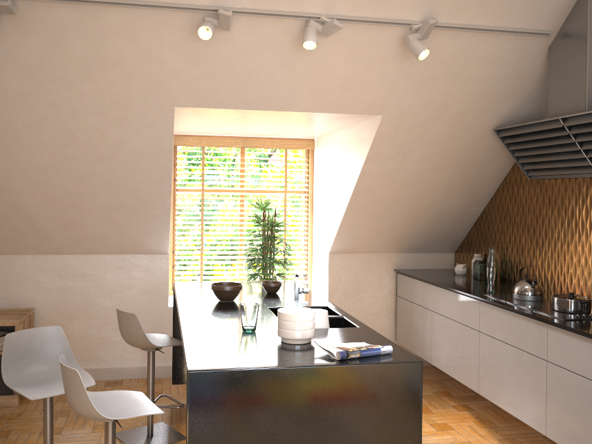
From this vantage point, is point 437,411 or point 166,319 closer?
point 437,411

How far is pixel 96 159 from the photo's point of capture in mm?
4316

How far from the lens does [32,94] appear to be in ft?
12.4

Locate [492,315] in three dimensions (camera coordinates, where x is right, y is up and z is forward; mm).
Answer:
(1314, -626, 4180)

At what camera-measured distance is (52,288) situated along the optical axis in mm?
5179

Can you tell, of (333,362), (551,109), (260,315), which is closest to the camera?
(333,362)

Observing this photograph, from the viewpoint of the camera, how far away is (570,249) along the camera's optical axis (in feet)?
14.2

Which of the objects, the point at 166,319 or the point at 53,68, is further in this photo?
the point at 166,319

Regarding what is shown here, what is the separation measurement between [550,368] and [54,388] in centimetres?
272

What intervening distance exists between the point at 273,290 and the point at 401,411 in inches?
71.6

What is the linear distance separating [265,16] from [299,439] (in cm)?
231

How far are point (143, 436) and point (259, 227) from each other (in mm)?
2549

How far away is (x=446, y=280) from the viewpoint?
16.8ft

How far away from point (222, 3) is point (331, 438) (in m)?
2.37

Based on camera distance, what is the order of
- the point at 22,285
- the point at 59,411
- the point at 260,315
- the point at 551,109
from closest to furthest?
the point at 260,315 → the point at 551,109 → the point at 59,411 → the point at 22,285

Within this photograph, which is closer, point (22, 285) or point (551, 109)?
point (551, 109)

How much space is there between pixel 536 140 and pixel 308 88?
163 centimetres

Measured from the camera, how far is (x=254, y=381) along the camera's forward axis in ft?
8.21

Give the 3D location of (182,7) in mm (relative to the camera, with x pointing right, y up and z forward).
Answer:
(-642, 1211, 3394)

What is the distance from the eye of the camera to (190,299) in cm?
408

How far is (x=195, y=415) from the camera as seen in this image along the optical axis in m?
2.46

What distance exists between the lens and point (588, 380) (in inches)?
128

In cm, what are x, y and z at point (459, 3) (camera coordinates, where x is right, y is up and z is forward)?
(98, 131, 365)
